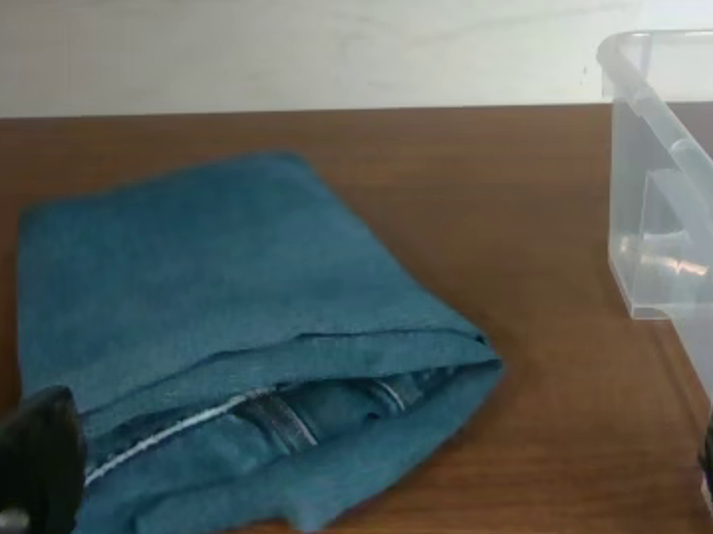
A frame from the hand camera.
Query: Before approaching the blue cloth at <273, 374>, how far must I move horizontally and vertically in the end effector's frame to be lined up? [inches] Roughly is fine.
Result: left 2 inches, down 4 inches
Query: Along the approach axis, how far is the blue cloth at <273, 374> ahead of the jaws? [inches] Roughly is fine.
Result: 5 inches
